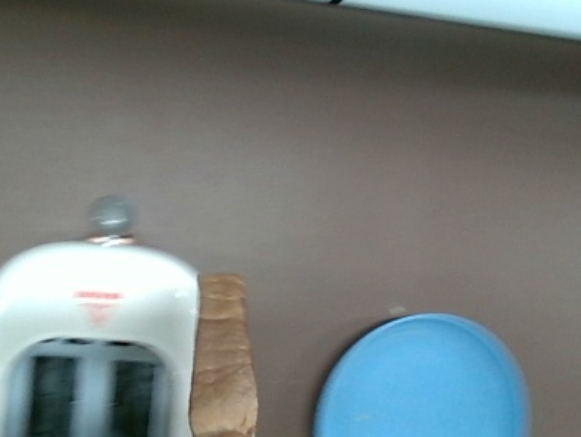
Check whether the distance from the camera to point <364, 306> is below 90 centimetres. Reply YES or NO.
YES
in the picture how much farther away point <519, 214> is than point <16, 372>
I need it in cm. Reply in plain English.
Around 28.6 centimetres deeper.
I want to know how far point <0, 167> is from the camera. I need it in cm. Reply in plain English.
42.9 centimetres or so.
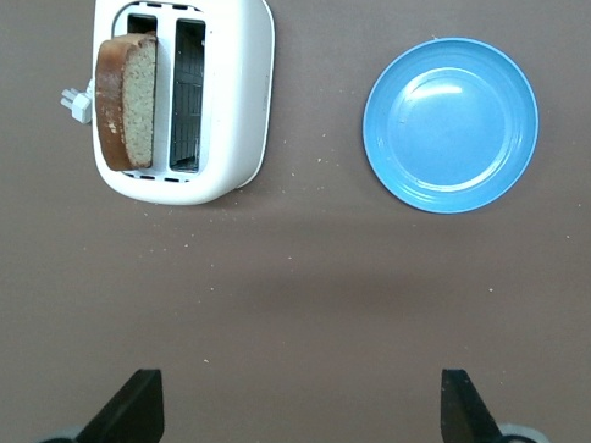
Check whether the distance from the camera to point <249, 90> is below 20 centimetres. Reply YES or NO.
NO
in the picture how much farther away point <163, 252> is than point <542, 126>
I need it in cm. Reply in plain English.
Around 8.3 centimetres deeper.
I want to know how far point <413, 433> is from the camera. I need it in cm. Reply in plain English.
63.7 centimetres or so.
